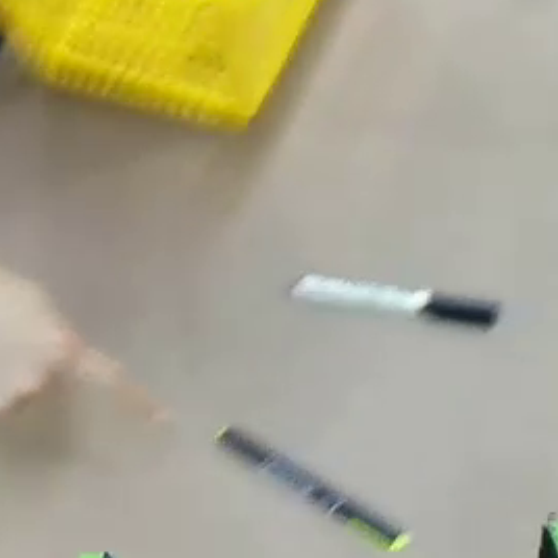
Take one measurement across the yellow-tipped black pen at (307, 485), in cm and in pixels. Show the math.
True span ≈ 13.6 cm
Opposite edges: (221, 431), (404, 547)
Span in pixels = √((404 − 221)² + (547 − 431)²) = 217 px
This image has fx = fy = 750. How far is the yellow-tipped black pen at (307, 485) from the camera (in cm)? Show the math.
Depth = focal length × true span ÷ span in pixels = 750 × 13.6 ÷ 217 = 47.0 cm
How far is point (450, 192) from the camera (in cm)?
53.2
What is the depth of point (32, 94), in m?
0.575
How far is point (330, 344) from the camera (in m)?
0.494
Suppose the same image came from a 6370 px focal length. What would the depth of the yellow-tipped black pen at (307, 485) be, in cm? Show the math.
Depth = focal length × true span ÷ span in pixels = 6370 × 13.6 ÷ 217 = 399.2 cm
